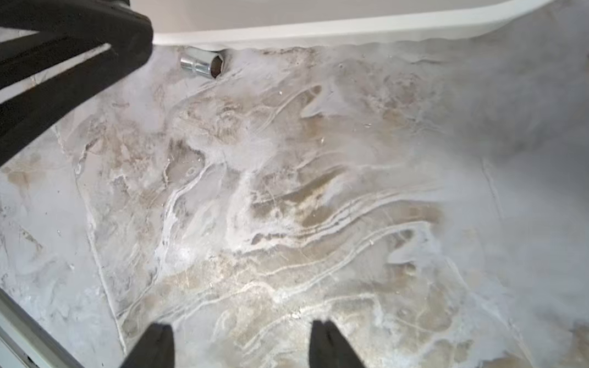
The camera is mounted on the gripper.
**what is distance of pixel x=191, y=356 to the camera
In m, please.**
0.270 m

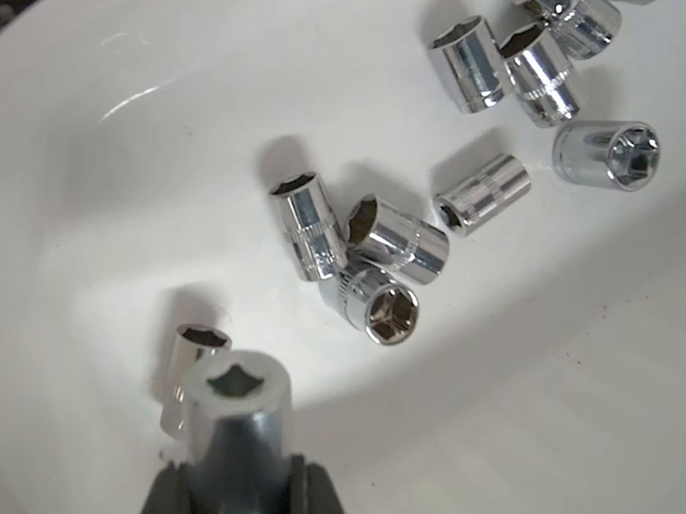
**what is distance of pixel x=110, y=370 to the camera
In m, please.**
0.143 m

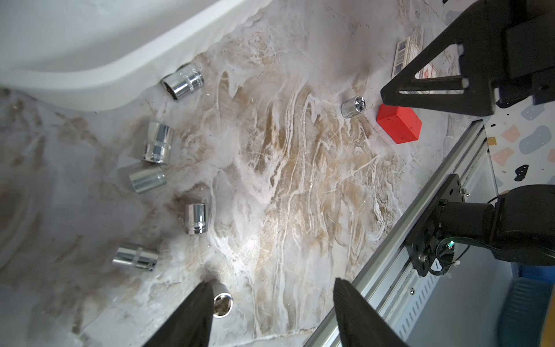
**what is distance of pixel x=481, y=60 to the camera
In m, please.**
0.129 m

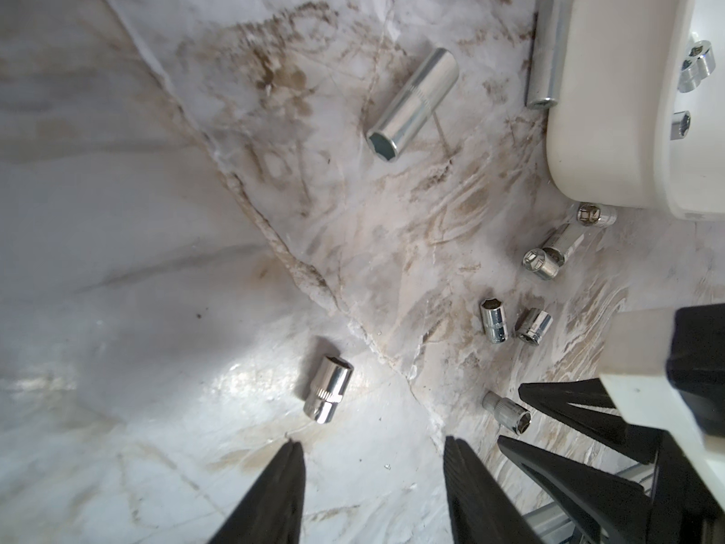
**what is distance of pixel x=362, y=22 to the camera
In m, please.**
0.126 m

